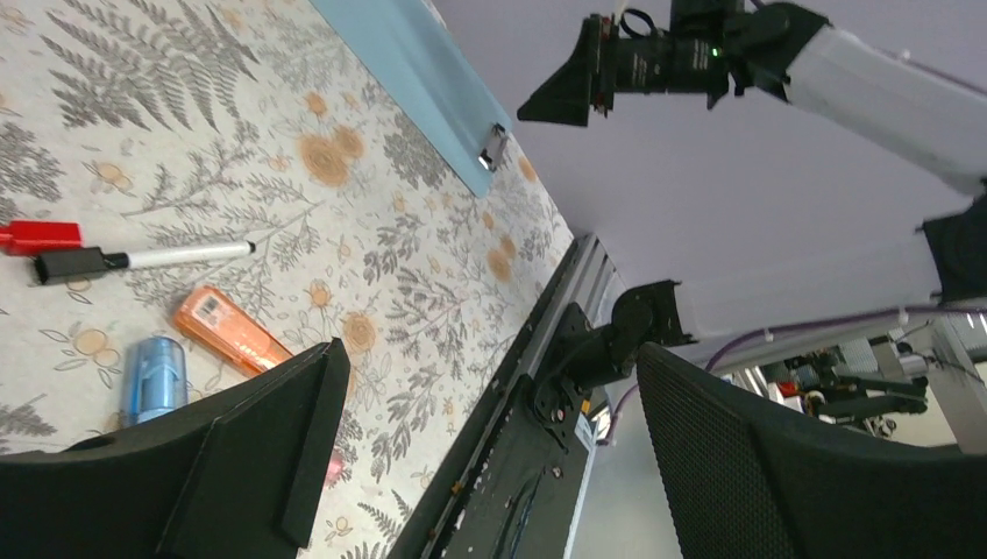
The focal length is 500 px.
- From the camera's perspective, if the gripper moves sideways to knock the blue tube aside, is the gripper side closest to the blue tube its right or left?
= left
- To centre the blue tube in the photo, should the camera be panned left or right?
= left
